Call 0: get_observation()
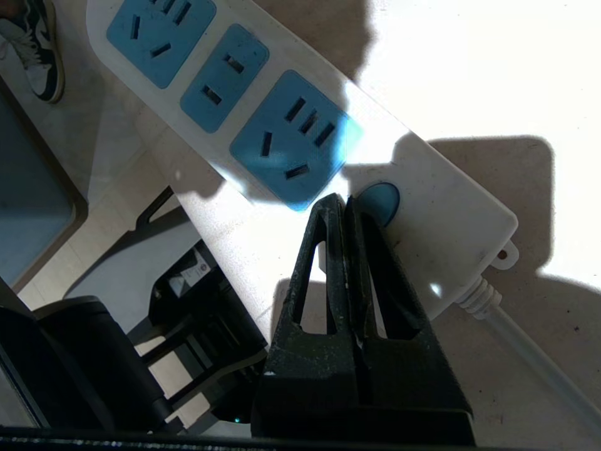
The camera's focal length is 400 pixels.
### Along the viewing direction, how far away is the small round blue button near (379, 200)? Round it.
13 cm.

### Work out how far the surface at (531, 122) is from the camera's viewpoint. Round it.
13 cm.

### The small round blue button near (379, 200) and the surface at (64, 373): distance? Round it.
31 cm.

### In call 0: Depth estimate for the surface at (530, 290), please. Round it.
13 cm.

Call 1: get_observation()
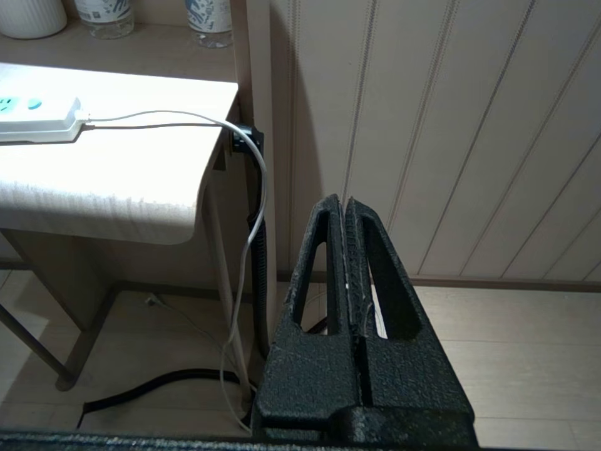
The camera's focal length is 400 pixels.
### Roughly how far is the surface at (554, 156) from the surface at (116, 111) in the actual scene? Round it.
85 cm.

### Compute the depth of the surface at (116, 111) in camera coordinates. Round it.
45 cm.

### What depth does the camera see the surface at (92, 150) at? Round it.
41 cm.

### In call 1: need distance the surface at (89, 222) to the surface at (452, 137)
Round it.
69 cm.

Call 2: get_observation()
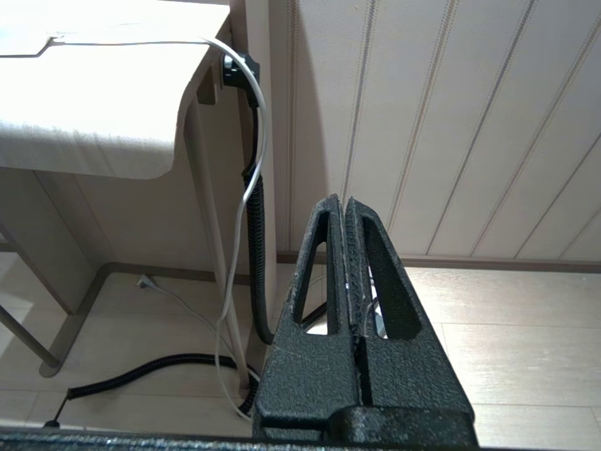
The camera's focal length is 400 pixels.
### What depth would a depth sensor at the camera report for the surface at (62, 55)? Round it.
34 cm.

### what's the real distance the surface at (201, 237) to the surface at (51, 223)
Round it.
32 cm.

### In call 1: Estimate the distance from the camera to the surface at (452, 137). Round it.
82 cm.

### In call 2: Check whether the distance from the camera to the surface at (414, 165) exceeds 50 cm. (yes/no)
Yes.

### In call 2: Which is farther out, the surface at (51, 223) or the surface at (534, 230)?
The surface at (534, 230).

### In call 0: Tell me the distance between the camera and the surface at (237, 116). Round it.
15 cm.

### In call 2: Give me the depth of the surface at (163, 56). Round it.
35 cm.

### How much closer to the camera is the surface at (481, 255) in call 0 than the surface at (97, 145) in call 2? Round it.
20 cm.

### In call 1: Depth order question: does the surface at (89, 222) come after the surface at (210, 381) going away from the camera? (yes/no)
No.

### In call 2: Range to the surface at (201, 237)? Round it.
100 cm.

